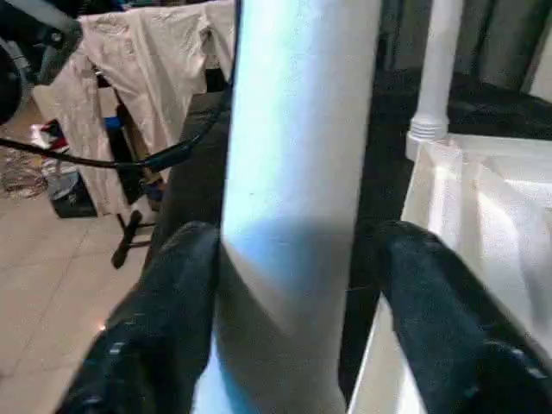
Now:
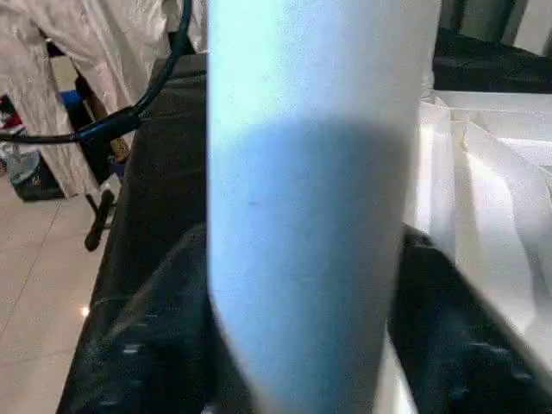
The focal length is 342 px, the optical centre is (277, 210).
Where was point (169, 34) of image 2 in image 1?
[206, 70]
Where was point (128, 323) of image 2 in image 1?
on the gripper
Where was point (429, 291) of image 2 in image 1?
on the gripper
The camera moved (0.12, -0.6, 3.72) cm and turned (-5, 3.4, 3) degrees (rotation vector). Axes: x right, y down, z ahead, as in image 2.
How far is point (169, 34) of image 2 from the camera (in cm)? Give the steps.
In image 1: (206, 70)
Lens distortion: small
Without the rotation = (206, 70) rotated by (5, -3.4, -3) degrees = (173, 36)
Shift in x = 173 - 169 = 4 px, too small to triangulate
Depth by eye: about 100.0 cm
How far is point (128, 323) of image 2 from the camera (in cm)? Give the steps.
In image 1: it moves with the camera, so can't triangulate
Depth by eye: about 6.2 cm
